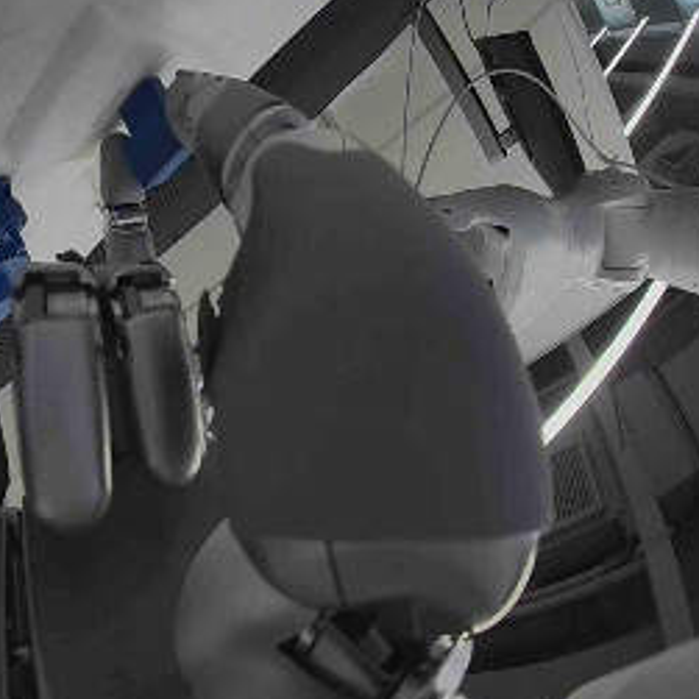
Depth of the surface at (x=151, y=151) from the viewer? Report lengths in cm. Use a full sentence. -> The surface at (x=151, y=151) lies at roughly 10.9 cm from the camera.
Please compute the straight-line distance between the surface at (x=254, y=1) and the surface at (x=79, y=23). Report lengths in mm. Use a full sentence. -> A straight line from the surface at (x=254, y=1) to the surface at (x=79, y=23) would be 85 mm long.
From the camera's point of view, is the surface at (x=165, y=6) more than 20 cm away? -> Nope
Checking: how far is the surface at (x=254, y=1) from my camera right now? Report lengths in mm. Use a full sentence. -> Along the camera's viewing axis, the surface at (x=254, y=1) is 122 mm out.
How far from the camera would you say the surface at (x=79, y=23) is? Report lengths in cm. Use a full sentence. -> From where the picture was taken, the surface at (x=79, y=23) is about 6.1 cm away.
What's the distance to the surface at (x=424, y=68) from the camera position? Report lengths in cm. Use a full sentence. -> The distance between the lens and the surface at (x=424, y=68) is 124.9 cm.
